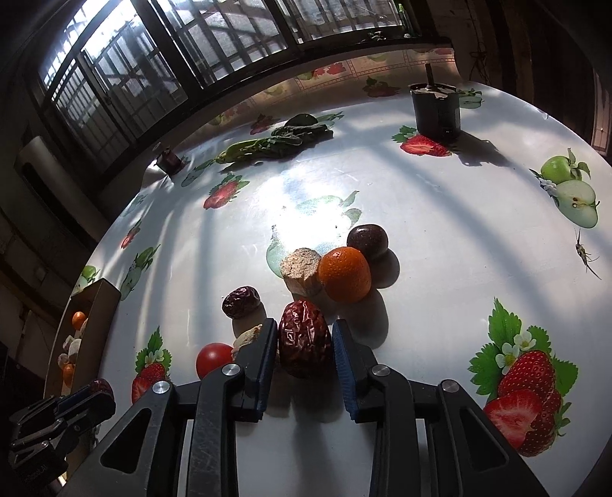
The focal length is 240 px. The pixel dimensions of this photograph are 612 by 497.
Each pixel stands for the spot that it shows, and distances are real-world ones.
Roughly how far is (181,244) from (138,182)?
1.606 metres

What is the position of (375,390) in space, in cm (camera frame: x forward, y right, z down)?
(7.2, 2.6, 4.5)

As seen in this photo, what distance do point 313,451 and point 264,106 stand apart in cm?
60.3

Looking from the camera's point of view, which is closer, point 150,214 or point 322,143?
point 322,143

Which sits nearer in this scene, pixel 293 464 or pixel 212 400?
pixel 212 400

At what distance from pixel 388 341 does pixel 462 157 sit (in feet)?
0.650

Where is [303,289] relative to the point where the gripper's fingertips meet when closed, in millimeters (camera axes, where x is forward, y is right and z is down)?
(13, 0, -21)

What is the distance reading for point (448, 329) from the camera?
0.105m

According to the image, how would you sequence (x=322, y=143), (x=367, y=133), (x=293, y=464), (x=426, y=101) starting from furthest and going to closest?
(x=322, y=143) > (x=367, y=133) > (x=426, y=101) > (x=293, y=464)

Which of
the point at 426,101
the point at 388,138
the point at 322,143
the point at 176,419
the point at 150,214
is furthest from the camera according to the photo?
the point at 150,214

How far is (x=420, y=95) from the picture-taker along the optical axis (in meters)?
0.182

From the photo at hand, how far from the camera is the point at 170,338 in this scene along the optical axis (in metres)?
0.176

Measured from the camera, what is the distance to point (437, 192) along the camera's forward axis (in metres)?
0.164

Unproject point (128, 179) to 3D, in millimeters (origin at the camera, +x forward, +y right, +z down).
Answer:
(1307, -1292, -626)

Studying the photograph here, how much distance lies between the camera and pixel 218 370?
7.7cm

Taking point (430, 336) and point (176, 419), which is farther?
point (430, 336)

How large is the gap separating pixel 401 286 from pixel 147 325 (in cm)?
23.3

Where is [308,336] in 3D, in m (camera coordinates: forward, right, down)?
(0.112, 0.003, 0.036)

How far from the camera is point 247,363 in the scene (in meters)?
0.084

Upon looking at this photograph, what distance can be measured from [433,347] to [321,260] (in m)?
0.080

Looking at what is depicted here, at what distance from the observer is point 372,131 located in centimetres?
26.6

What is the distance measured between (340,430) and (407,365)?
0.048m

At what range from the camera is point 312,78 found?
39.6cm

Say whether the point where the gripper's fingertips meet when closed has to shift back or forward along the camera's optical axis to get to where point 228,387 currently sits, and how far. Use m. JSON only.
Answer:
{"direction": "back", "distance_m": 0.059}

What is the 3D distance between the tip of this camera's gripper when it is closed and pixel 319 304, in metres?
0.023

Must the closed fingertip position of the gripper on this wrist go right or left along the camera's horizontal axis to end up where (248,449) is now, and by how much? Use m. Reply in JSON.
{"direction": "left", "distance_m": 0.032}

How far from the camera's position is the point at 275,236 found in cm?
20.1
